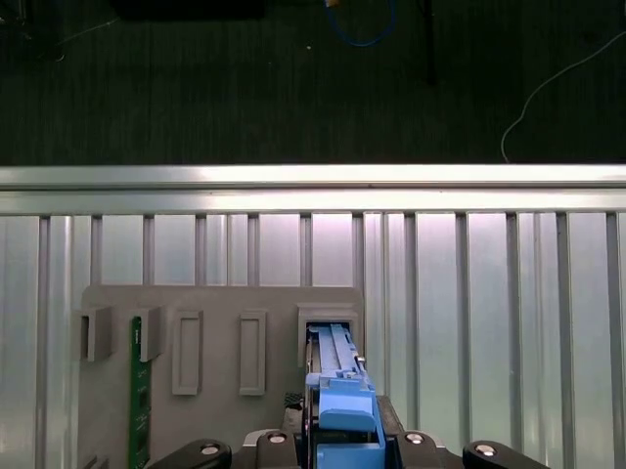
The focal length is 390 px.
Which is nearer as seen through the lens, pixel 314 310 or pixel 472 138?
pixel 314 310

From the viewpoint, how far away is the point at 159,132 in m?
1.12

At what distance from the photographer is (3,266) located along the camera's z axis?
28.7 cm

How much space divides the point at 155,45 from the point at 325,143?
0.58m

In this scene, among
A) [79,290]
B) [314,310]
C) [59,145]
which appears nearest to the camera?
[314,310]

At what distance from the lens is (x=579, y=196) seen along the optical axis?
0.30m

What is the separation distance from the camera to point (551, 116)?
114.4 centimetres

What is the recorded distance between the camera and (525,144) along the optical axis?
3.740ft

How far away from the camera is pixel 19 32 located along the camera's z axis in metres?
1.06

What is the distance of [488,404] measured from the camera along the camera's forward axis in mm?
292

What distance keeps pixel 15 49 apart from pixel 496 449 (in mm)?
1506

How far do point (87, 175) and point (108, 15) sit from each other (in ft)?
3.69

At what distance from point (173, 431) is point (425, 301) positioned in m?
0.21

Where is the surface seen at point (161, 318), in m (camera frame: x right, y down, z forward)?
(-0.109, 0.057, 0.277)

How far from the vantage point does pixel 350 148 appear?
1129 mm

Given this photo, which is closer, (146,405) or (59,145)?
(146,405)

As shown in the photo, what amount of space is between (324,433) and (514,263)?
23.9cm

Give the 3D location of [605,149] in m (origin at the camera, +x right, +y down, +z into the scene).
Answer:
(0.877, -0.269, 1.147)

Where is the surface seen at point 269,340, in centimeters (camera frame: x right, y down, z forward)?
(-3.2, 7.3, 27.9)

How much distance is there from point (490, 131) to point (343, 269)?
3.414 feet

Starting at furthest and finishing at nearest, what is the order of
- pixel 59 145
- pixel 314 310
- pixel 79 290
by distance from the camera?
pixel 59 145 → pixel 79 290 → pixel 314 310

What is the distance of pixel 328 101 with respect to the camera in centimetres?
113.0

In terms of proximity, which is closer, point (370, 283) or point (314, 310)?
point (314, 310)
